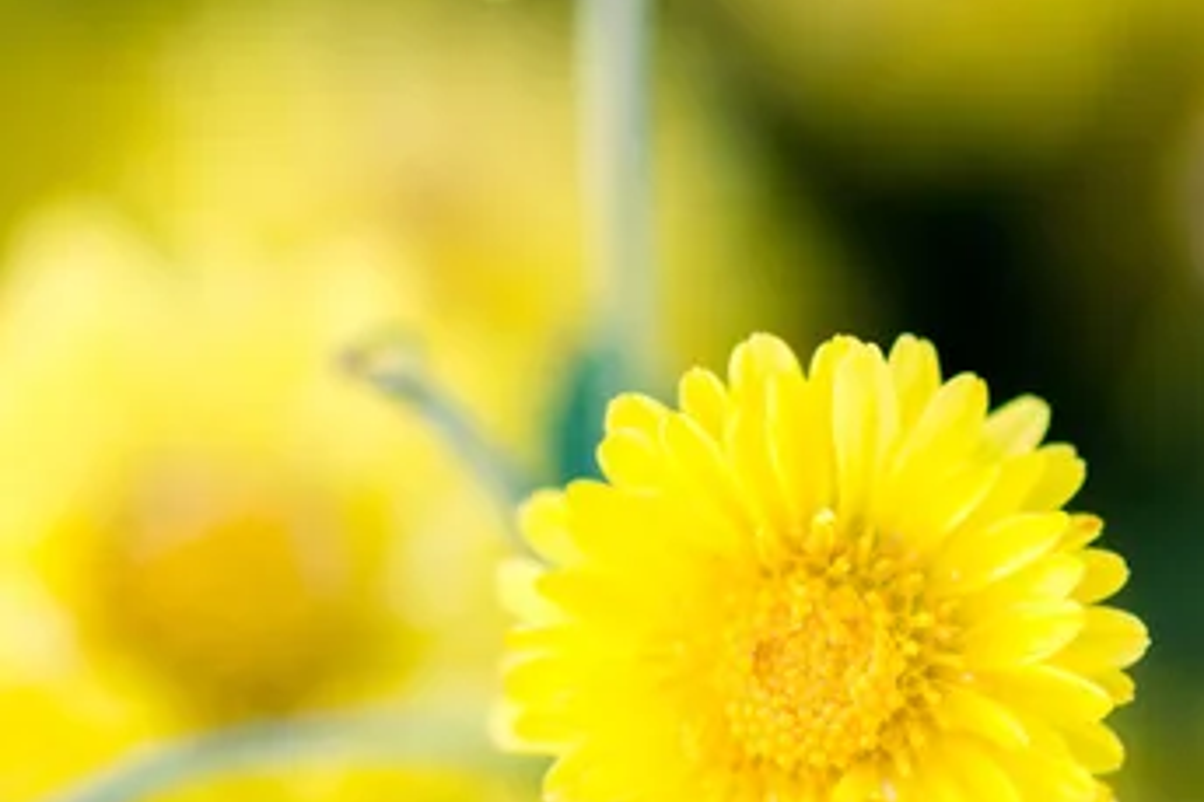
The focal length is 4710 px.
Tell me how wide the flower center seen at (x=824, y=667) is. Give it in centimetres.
1.4 cm.
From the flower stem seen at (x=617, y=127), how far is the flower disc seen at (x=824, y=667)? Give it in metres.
0.097 m.
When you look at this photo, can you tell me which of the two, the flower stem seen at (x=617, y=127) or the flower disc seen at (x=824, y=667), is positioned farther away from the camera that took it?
The flower stem.
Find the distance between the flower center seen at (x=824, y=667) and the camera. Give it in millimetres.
259 mm.
